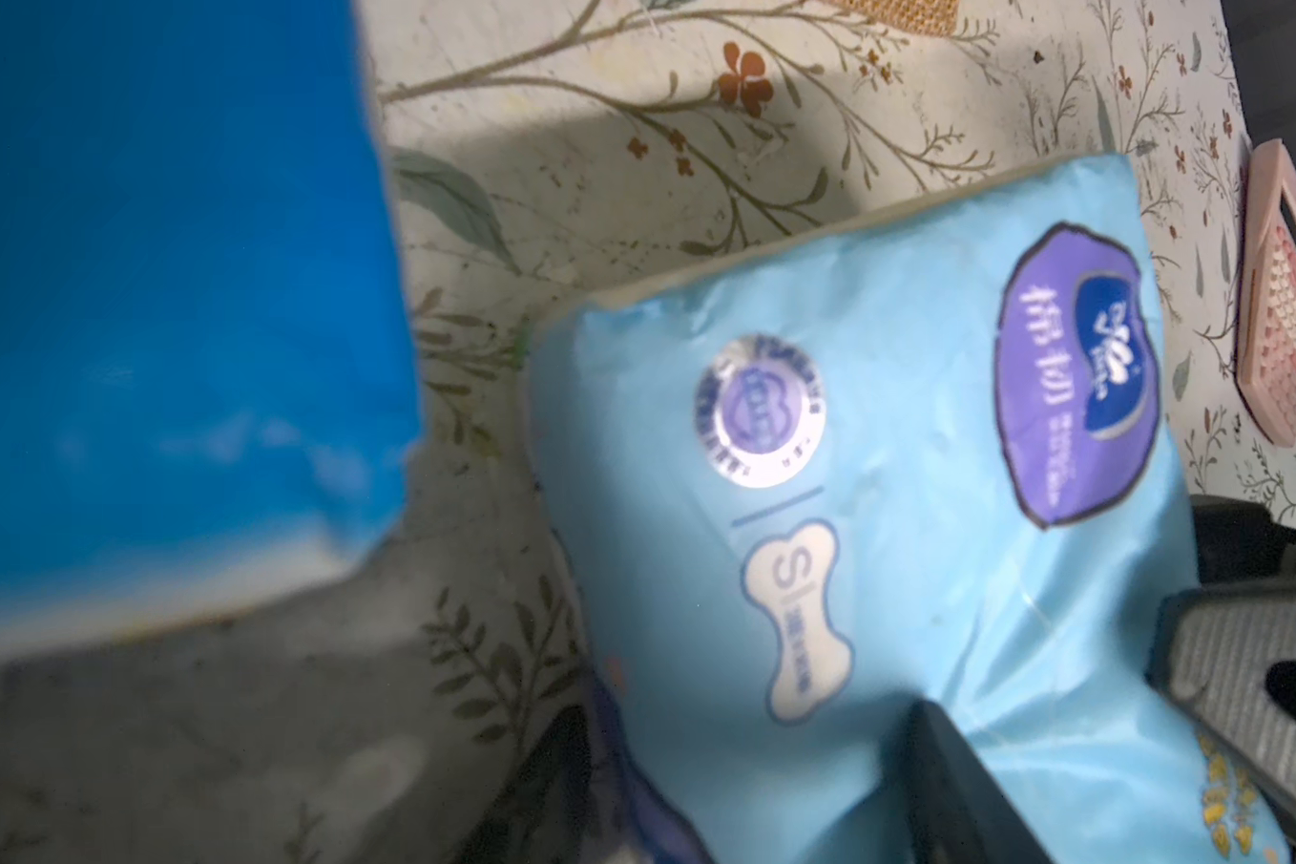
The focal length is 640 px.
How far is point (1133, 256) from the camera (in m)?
0.106
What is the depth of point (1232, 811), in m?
0.106
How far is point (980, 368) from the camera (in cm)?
9.2
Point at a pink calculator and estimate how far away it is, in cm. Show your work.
Position in the image: (1281, 224)
Edge pixels: (1268, 436), (1286, 151)
Span in the image = √((1286 − 1268)² + (436 − 151)²) = 286 px
Real span ≈ 16.0 cm
Depth = focal length × real span / span in the image = 640 × 16.0 / 286 = 35.8 cm
